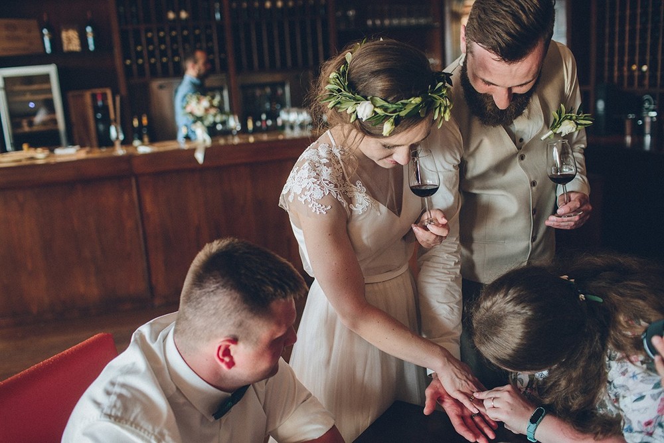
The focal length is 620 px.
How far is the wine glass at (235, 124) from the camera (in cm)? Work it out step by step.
Opposite edges: (231, 114), (237, 134)
Real size ≈ 18.5 cm
Size in the image = √((237 − 231)² + (134 − 114)²) = 21 px
Depth = focal length × real size / size in the image = 620 × 18.5 / 21 = 546.2 cm
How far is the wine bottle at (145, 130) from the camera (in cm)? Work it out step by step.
Opposite edges: (143, 113), (146, 145)
Real size ≈ 33.2 cm
Size in the image = √((146 − 143)² + (145 − 113)²) = 32 px
Depth = focal length × real size / size in the image = 620 × 33.2 / 32 = 643.2 cm
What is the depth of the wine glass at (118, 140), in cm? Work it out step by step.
Opposite edges: (113, 121), (120, 154)
Real size ≈ 27.2 cm
Size in the image = √((120 − 113)² + (154 − 121)²) = 34 px
Depth = focal length × real size / size in the image = 620 × 27.2 / 34 = 496.0 cm
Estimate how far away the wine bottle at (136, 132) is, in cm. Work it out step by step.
Opposite edges: (136, 115), (137, 146)
Real size ≈ 32.0 cm
Size in the image = √((137 − 136)² + (146 − 115)²) = 31 px
Depth = focal length × real size / size in the image = 620 × 32.0 / 31 = 640.0 cm
